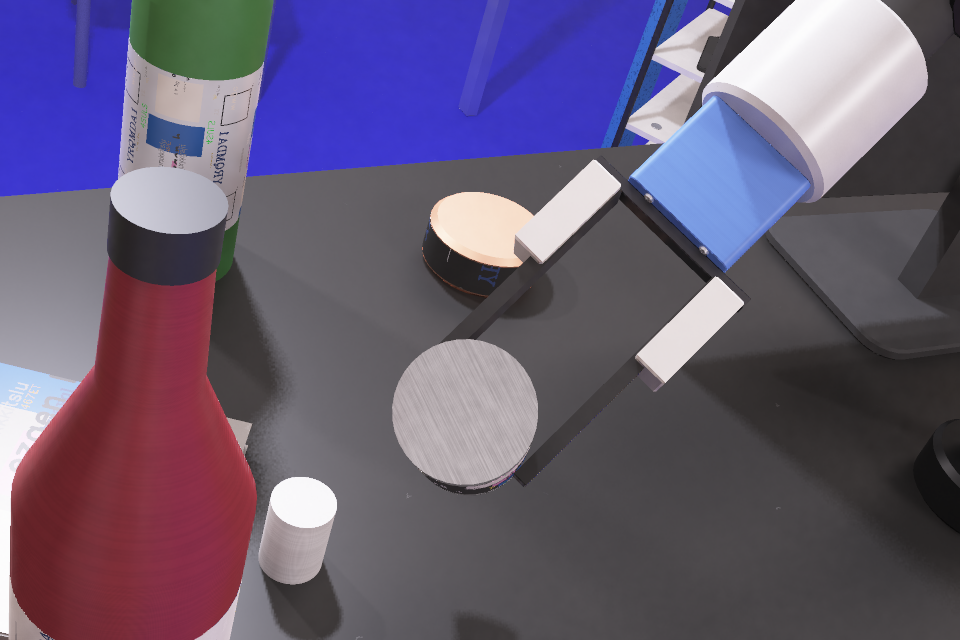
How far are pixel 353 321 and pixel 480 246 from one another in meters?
0.104

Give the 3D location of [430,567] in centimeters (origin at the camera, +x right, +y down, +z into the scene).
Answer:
(-2.6, 13.1, 62.7)

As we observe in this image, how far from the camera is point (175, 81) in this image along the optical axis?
0.653m

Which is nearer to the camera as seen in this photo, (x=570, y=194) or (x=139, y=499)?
(x=139, y=499)

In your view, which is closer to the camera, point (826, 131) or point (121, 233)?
point (121, 233)

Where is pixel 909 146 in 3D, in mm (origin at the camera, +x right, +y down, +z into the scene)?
(309, -125, 853)

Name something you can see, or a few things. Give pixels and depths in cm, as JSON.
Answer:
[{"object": "can", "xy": [474, 240], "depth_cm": 80.7}]

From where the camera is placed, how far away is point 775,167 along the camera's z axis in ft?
1.744

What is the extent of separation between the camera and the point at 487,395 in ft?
1.486

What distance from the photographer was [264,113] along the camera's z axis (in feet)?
8.828

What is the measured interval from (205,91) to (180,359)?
0.363 m

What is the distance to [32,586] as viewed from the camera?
1.200ft

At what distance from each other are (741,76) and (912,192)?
422 millimetres

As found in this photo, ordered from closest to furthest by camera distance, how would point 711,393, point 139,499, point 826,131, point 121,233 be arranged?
point 121,233 → point 139,499 → point 826,131 → point 711,393

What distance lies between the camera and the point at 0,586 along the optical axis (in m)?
0.533

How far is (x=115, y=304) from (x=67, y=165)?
2.182m

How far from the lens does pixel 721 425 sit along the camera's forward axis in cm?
77.9

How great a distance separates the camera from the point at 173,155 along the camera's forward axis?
68.2 centimetres
